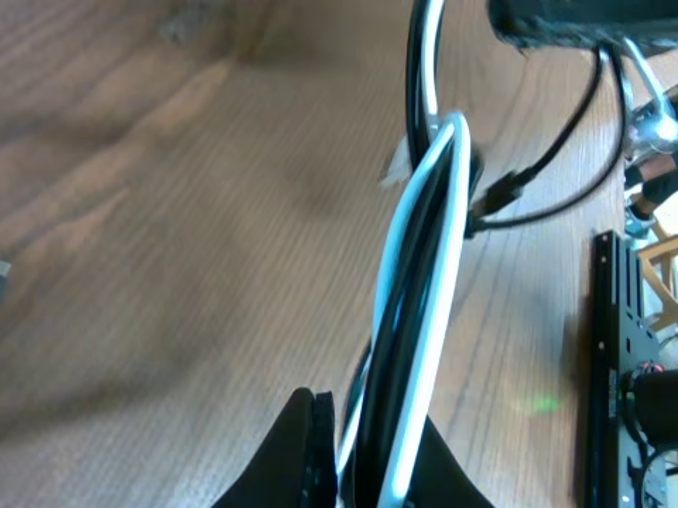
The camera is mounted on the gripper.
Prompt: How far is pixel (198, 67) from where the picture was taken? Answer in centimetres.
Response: about 28.8 cm

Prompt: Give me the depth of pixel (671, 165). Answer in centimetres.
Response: about 157.9 cm

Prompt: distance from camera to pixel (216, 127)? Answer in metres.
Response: about 0.280 m

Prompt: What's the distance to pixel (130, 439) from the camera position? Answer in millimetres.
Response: about 200 mm

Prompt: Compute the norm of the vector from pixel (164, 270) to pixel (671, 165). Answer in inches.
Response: about 74.1 in

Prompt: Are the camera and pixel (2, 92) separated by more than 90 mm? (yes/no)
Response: yes

